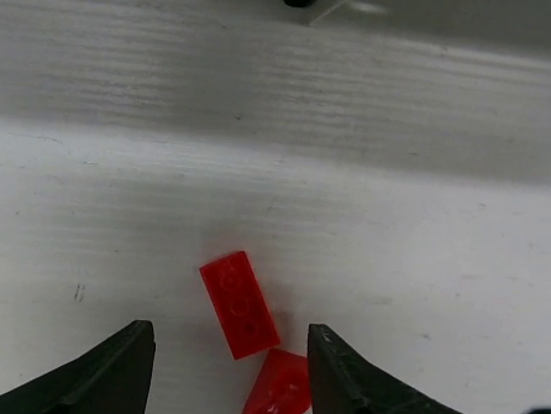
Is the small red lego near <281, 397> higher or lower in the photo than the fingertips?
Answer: Lower.
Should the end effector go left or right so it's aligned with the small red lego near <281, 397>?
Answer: Right.
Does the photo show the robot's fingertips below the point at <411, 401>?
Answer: No.
